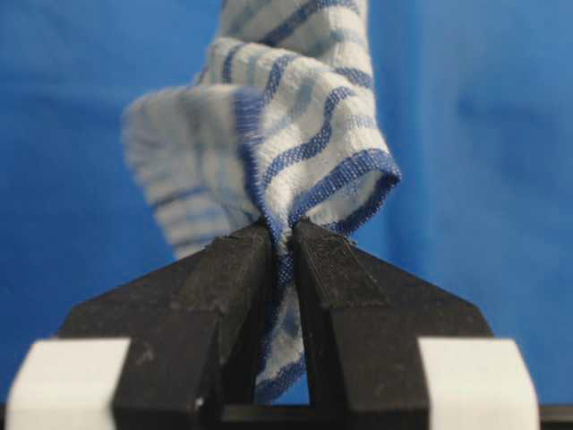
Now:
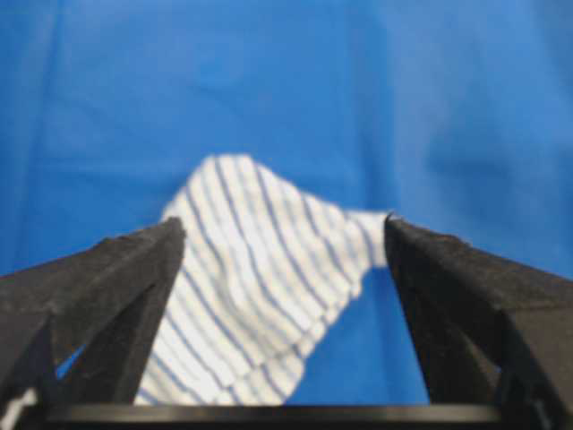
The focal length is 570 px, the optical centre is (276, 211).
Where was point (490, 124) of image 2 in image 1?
[532, 54]
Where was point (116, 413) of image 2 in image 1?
on the gripper
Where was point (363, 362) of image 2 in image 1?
hidden
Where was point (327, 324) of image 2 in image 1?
hidden
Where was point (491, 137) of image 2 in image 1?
[534, 68]
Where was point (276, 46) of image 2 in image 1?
out of view
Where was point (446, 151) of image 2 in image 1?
[481, 81]
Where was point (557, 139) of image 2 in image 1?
out of view
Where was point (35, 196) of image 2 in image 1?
out of view
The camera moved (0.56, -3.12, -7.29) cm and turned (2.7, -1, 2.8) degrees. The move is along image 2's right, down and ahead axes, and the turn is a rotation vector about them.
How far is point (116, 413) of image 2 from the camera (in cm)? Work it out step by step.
Match in image 1: it moves with the camera, so can't triangulate
Depth by eye ≈ 9.2 cm
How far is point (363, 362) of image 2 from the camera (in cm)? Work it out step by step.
Match in image 1: hidden, so can't triangulate
Depth by eye ≈ 41.9 cm
